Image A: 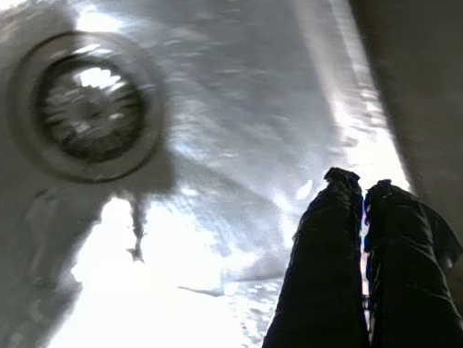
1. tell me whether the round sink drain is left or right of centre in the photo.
left
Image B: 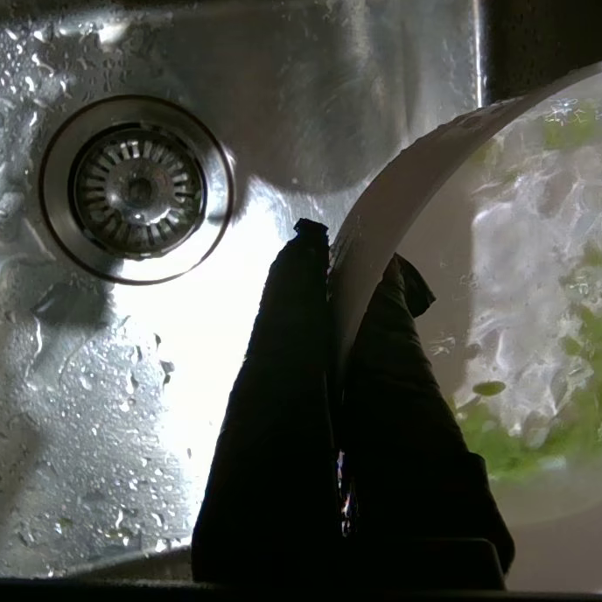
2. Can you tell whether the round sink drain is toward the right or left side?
left
